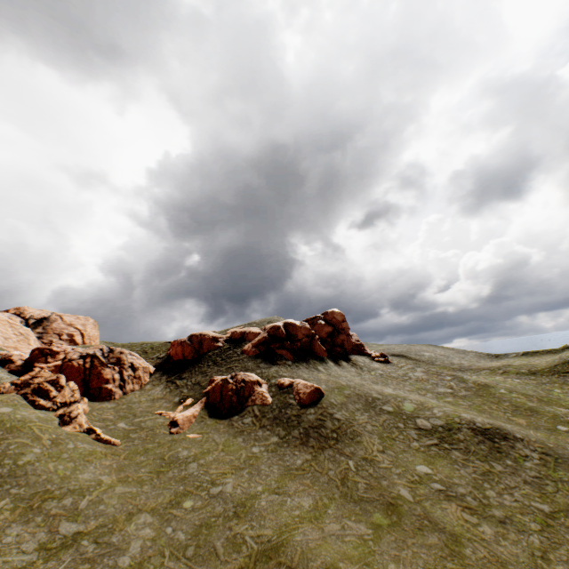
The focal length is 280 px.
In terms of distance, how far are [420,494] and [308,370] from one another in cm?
1741

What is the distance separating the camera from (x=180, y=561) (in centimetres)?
1352

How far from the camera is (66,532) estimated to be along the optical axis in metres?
14.1

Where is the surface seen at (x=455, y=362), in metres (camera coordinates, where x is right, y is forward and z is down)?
(37.24, 61.91, 16.93)

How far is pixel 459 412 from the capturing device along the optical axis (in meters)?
27.6

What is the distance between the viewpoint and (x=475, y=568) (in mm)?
13781

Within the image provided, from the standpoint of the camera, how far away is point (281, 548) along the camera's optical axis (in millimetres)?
14102

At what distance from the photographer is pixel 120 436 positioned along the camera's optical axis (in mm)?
23469

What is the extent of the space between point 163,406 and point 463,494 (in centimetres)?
2698

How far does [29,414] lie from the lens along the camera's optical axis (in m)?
21.2

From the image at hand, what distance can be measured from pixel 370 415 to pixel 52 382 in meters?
28.6

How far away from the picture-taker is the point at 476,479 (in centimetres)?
2011

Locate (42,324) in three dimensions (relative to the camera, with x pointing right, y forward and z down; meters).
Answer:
(-48.99, 57.53, 8.00)

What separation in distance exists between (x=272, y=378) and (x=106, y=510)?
18116 mm

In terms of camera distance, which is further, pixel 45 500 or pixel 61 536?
pixel 45 500

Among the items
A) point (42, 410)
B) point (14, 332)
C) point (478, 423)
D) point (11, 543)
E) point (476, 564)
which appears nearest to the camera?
point (11, 543)

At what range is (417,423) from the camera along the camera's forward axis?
26.0m

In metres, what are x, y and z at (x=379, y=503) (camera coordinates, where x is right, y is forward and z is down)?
(5.80, 17.44, 13.43)

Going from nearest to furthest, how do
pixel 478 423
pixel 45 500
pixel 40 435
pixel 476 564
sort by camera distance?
pixel 476 564 → pixel 45 500 → pixel 40 435 → pixel 478 423

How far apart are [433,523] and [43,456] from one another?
24.1m

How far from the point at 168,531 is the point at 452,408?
2765 centimetres

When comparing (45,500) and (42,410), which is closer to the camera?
(45,500)

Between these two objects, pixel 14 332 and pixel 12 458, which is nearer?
pixel 12 458
